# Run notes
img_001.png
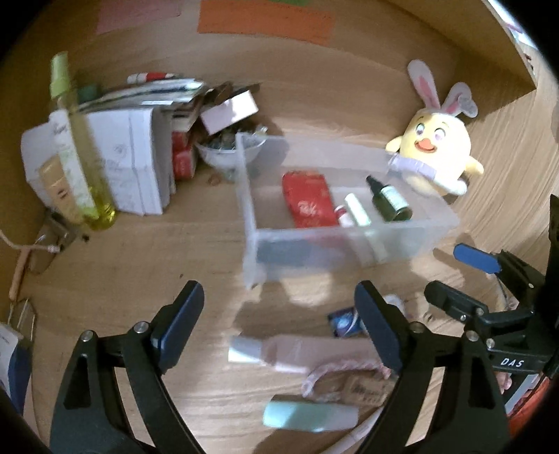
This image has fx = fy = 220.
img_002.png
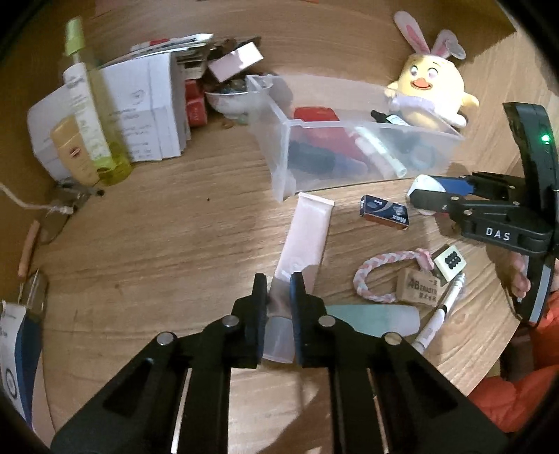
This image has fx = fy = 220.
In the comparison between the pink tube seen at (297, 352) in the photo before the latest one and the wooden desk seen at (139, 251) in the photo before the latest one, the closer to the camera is the pink tube.
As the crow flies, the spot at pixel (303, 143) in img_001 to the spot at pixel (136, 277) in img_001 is 9.8 inches.
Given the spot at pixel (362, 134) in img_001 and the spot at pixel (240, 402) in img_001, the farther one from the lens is the spot at pixel (362, 134) in img_001.
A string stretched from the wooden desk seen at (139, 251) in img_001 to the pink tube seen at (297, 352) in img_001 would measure 7.4 inches.
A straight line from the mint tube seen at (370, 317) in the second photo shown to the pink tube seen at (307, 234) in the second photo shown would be 2.9 inches long.
